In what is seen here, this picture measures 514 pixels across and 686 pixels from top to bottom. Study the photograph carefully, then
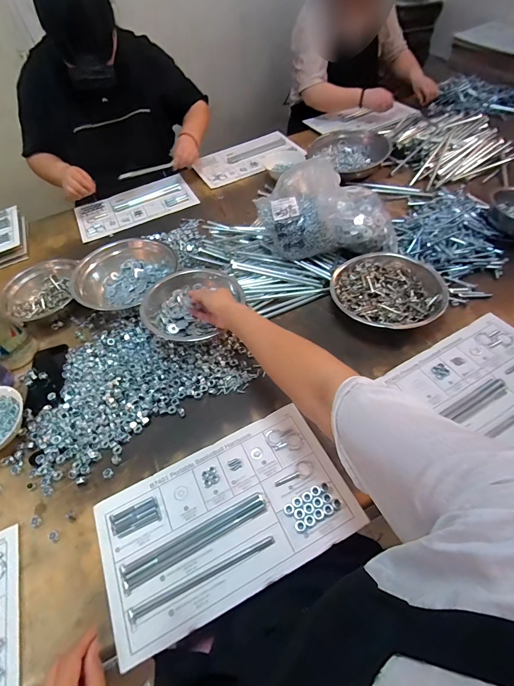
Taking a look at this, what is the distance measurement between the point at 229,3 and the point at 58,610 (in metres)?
2.16

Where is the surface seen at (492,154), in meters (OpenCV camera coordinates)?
(0.690, -0.551, 1.003)

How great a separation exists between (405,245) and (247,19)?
4.823 feet

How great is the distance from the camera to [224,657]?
17.35 inches

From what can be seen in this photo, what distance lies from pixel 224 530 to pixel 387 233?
70.5 cm

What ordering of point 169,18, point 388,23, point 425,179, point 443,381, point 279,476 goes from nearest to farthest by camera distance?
point 279,476 < point 443,381 < point 425,179 < point 388,23 < point 169,18

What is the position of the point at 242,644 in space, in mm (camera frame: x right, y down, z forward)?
(-18, 390, 443)

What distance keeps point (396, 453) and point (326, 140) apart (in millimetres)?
1176

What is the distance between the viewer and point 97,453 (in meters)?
0.62

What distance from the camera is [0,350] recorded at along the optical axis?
0.73m

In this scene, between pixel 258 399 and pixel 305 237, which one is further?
pixel 305 237

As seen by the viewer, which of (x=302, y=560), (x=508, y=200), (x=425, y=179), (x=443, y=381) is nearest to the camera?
(x=302, y=560)

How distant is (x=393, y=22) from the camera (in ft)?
4.45

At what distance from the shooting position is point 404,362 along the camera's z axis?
672 mm

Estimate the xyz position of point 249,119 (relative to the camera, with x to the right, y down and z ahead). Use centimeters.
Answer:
(-4.0, -117.7, 180.6)

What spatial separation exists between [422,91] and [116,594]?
5.832 ft

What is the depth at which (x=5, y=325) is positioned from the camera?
72.4 centimetres

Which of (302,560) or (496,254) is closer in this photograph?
(302,560)

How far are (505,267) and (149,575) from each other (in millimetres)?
924

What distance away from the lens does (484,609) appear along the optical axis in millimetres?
198

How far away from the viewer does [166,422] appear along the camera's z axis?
0.65 meters

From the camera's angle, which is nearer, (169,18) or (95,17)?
(95,17)

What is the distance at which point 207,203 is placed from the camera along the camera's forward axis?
108.5 centimetres
